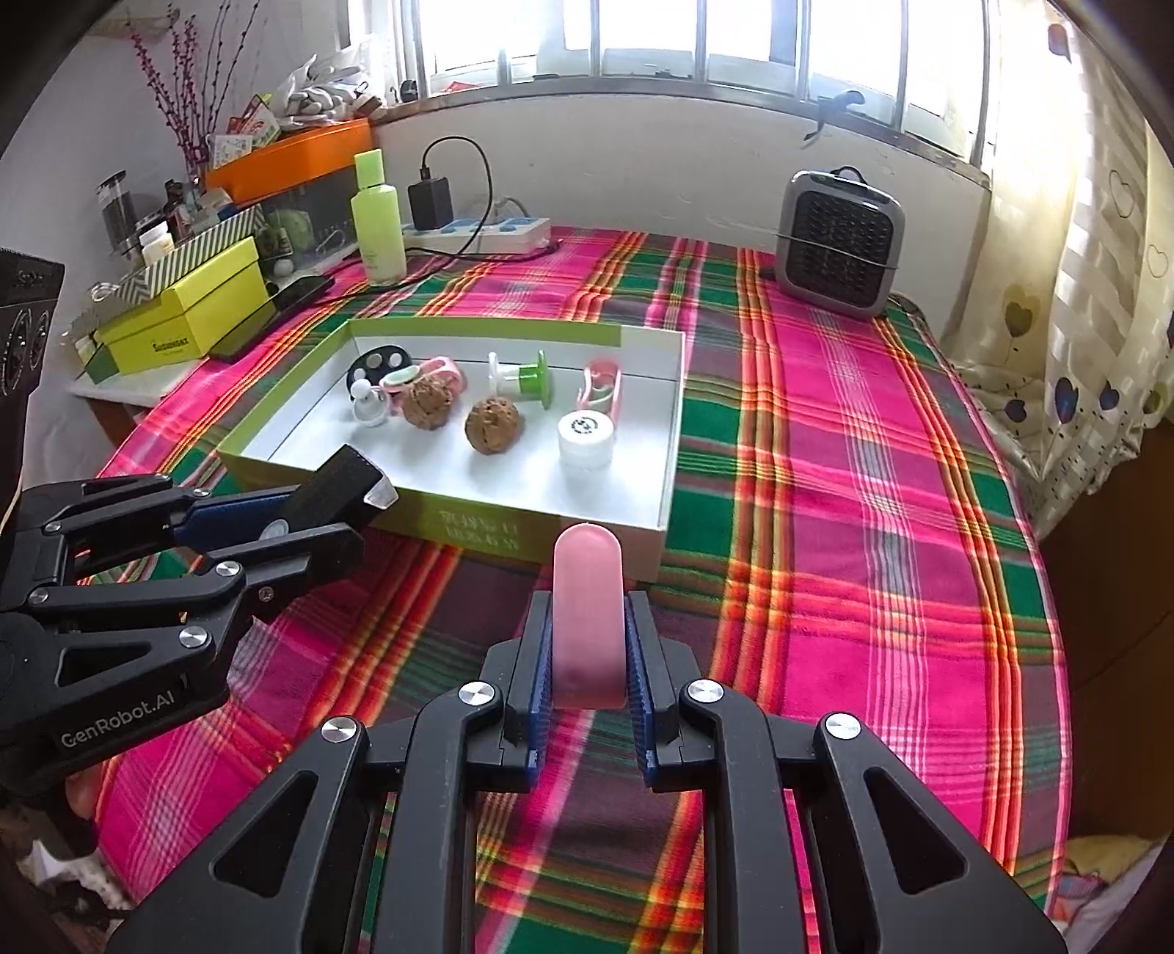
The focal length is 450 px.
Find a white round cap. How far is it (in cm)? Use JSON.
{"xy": [585, 432], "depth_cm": 21.2}
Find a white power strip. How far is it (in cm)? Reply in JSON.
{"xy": [515, 236], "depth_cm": 43.6}
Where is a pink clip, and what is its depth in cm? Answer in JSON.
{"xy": [601, 376], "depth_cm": 24.8}
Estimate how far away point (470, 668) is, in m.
0.158
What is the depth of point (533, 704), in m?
0.077
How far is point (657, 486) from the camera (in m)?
0.213
